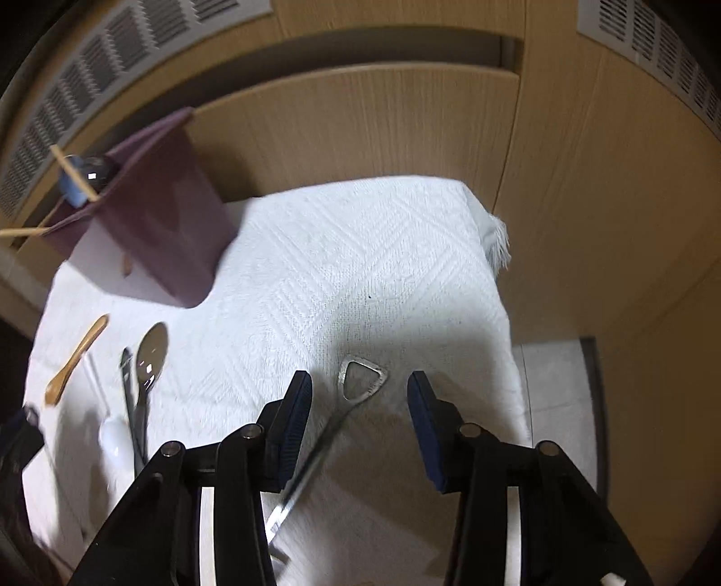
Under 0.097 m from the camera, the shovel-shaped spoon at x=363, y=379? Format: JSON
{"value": false}
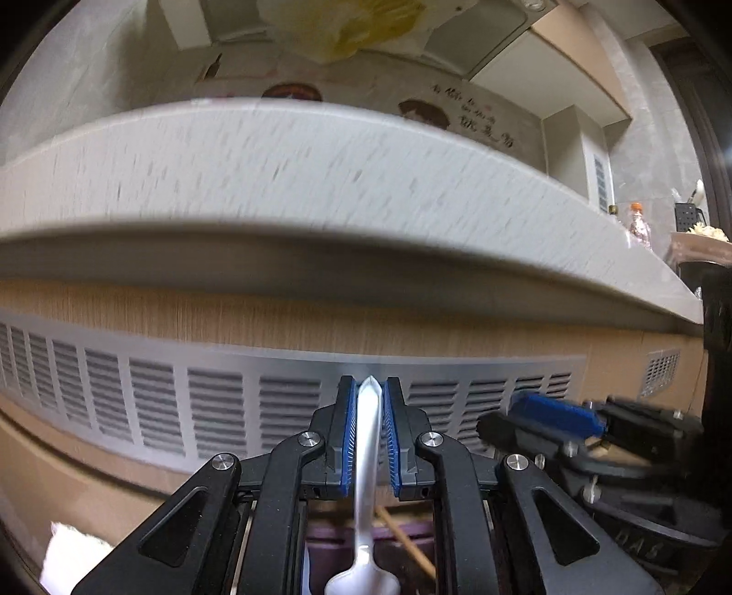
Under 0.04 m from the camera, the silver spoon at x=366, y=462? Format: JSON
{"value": false}
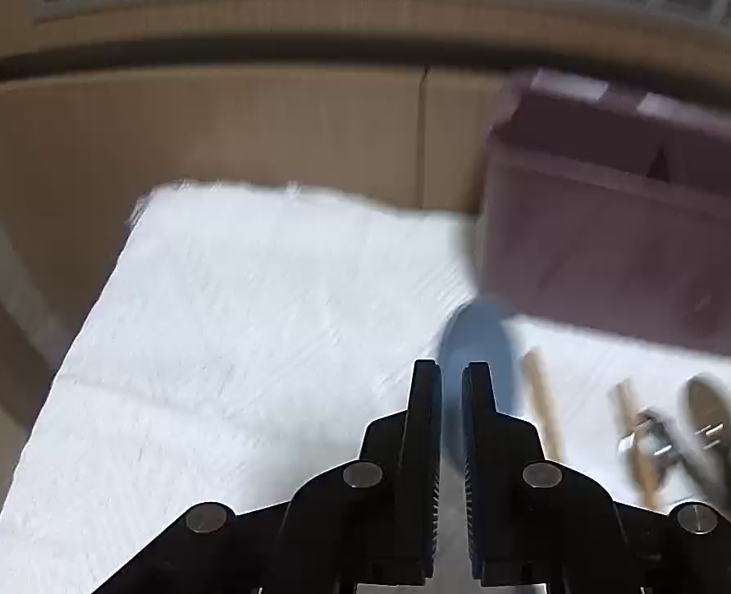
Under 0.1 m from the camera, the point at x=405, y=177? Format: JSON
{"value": false}
